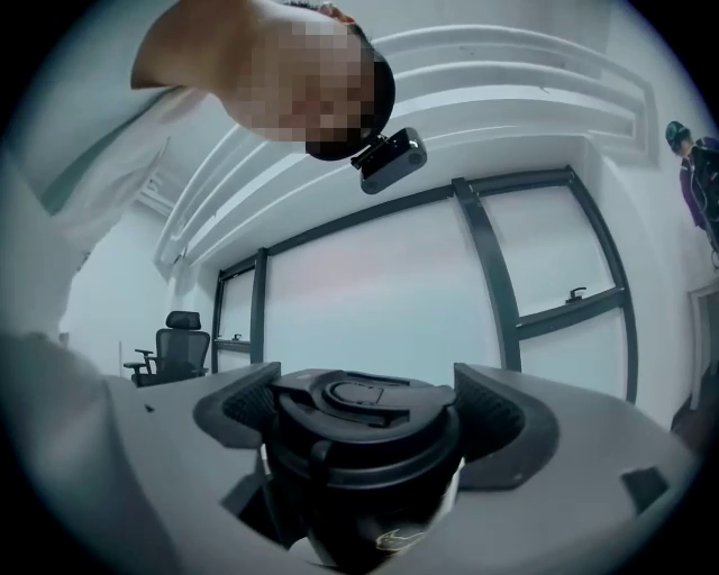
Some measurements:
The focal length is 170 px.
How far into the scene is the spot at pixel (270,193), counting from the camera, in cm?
I'd estimate 113.1 centimeters.
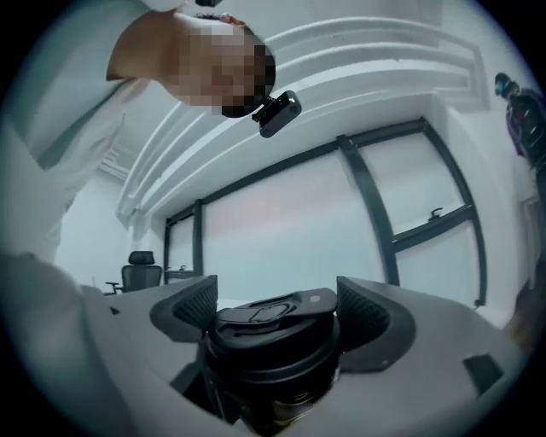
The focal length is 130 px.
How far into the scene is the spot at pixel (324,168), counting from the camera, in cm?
I'd estimate 100.0 centimeters.
